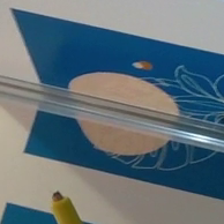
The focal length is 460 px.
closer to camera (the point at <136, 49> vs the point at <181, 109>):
point at <136, 49>
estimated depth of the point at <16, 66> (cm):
93
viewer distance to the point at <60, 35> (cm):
77
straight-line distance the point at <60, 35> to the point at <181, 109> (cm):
28
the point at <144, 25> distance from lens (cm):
68
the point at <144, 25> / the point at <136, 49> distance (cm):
7
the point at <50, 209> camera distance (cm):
90
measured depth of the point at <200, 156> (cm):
93
